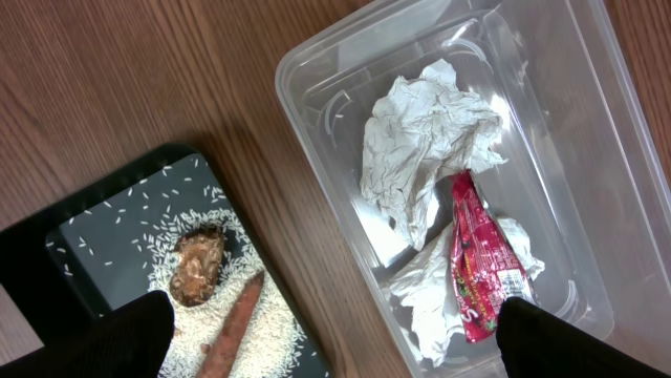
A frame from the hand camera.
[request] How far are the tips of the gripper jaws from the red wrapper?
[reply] 21.9 cm
